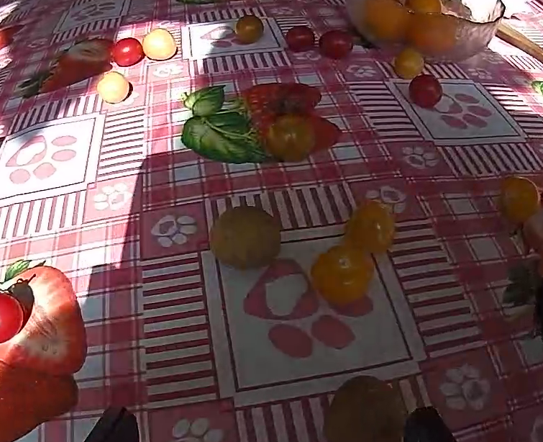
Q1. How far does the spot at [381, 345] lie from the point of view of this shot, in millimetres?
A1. 153

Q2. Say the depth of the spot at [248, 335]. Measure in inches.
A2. 6.1

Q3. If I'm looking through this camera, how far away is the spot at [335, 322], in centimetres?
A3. 15.9

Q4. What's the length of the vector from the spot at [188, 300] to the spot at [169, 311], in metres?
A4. 0.008

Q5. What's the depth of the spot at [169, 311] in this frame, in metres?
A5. 0.163

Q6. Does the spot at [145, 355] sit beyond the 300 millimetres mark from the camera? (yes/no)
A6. no

